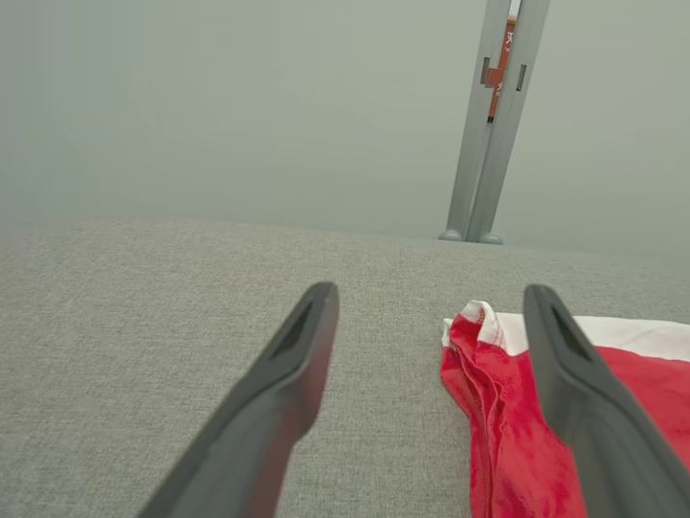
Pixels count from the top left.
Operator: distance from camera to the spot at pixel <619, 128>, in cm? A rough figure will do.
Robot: 65
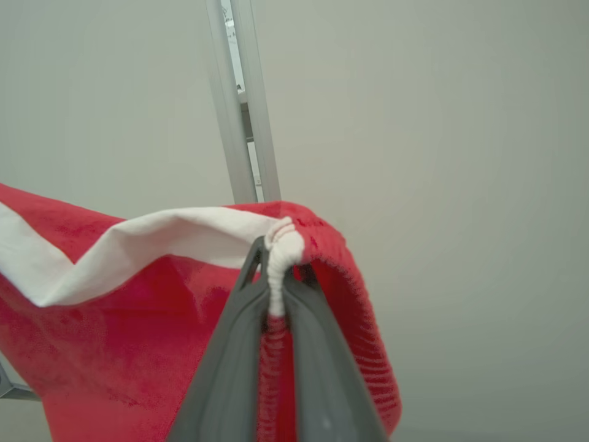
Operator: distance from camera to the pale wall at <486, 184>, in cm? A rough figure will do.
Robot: 42
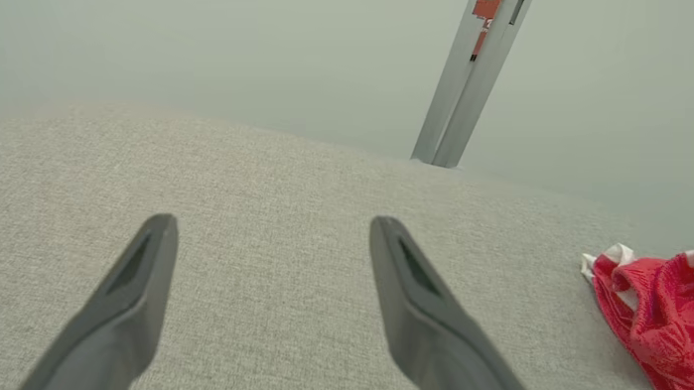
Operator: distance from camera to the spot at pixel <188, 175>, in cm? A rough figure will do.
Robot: 35
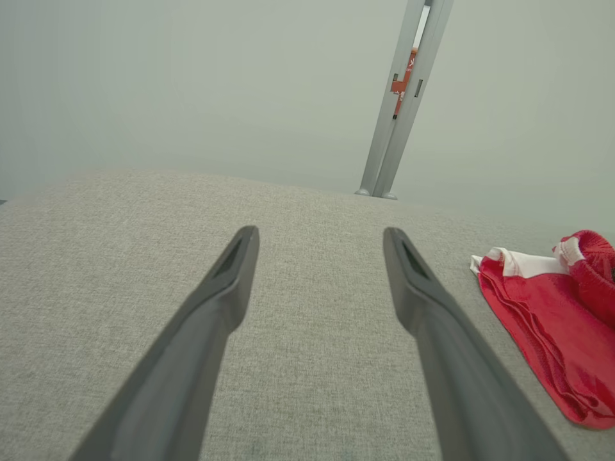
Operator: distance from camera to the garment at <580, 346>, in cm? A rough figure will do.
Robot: 23
